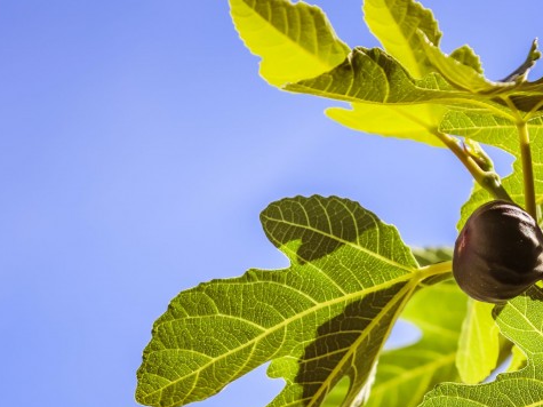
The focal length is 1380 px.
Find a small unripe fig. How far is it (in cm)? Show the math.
Pixel: (500, 253)
Edge pixels: (473, 297), (525, 210)
Size in the image = √((525 - 473)² + (297 - 210)²) = 101 px
Actual size ≈ 3.9 cm
Depth = focal length × actual size / size in the image = 1380 × 3.9 / 101 = 53.3 cm
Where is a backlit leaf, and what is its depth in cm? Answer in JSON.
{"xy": [439, 89], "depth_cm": 53.2}
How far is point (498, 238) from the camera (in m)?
0.52
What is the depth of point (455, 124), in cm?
59.6
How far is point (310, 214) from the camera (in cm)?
58.4
